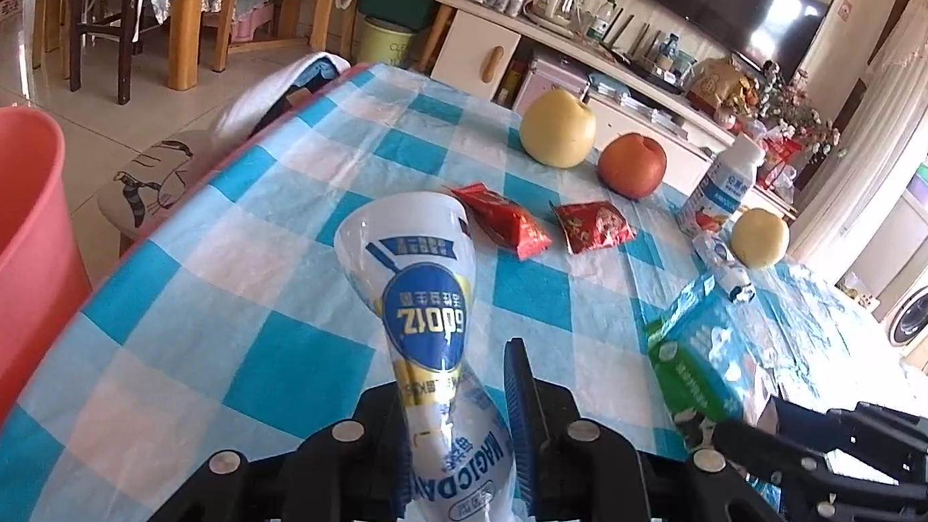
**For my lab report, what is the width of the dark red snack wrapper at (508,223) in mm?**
About 29 mm

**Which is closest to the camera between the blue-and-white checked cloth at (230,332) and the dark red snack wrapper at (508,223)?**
The blue-and-white checked cloth

